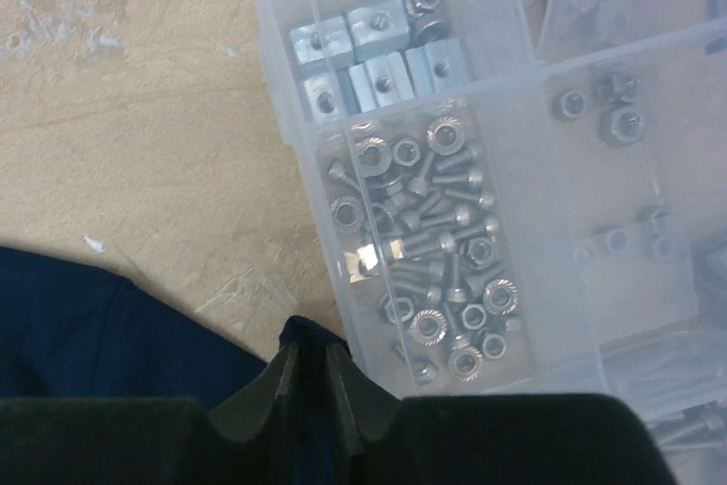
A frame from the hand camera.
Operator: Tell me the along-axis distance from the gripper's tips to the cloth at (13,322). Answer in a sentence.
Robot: For the fingertips to be even with the cloth at (13,322), the arm must advance 1.1 centimeters.
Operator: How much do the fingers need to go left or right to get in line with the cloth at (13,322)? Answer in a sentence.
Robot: The horizontal offset in the image from the tool tip to the cloth at (13,322) is 10.4 centimeters to the left.
